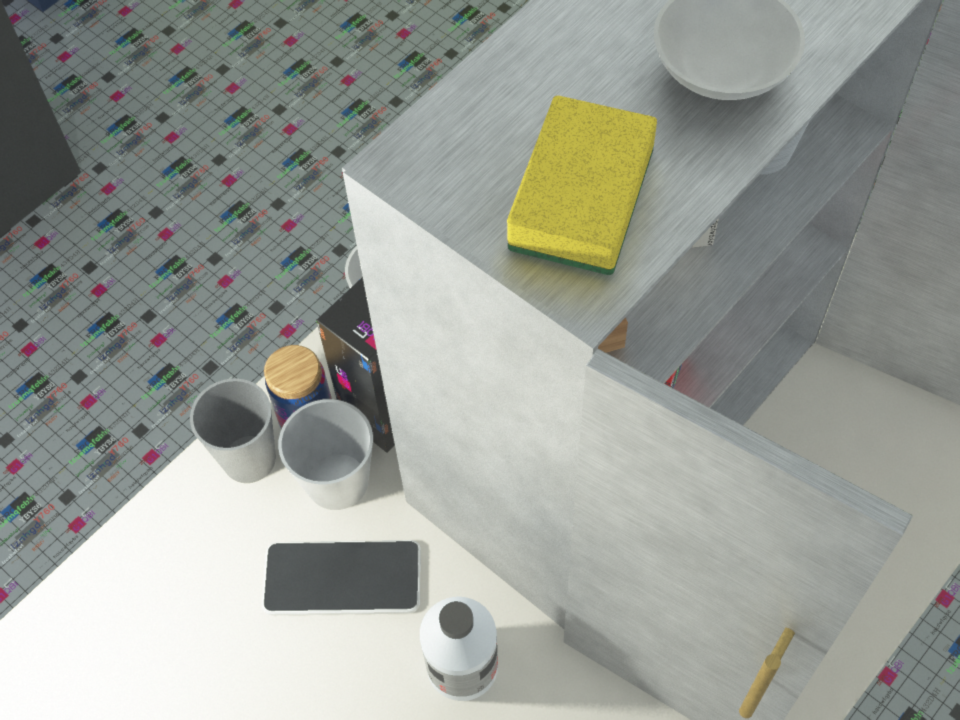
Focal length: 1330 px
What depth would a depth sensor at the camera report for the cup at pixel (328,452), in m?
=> About 1.38 m.
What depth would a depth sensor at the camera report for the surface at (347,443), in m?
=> About 1.36 m.
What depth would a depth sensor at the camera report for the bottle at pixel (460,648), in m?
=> About 1.16 m.
